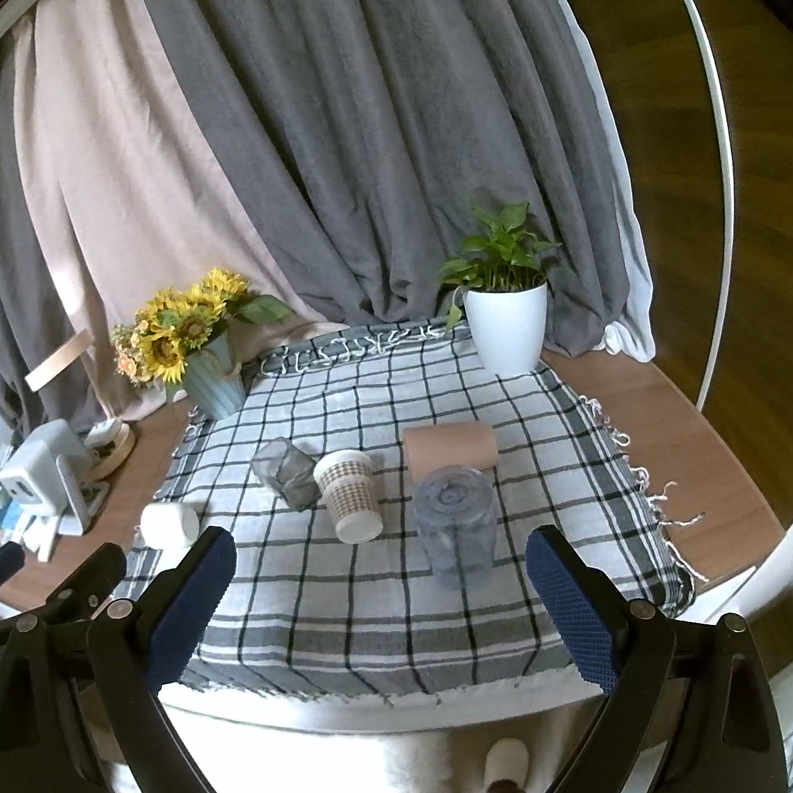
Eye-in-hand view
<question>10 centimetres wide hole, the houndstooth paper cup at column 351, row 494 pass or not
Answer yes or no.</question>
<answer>Yes.</answer>
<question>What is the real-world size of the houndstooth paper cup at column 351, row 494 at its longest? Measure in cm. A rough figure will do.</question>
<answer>11</answer>
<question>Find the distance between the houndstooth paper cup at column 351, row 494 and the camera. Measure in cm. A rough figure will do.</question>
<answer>41</answer>
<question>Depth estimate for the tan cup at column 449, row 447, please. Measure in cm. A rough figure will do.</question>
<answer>43</answer>
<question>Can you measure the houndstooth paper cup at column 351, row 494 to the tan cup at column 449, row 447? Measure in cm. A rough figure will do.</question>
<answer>12</answer>
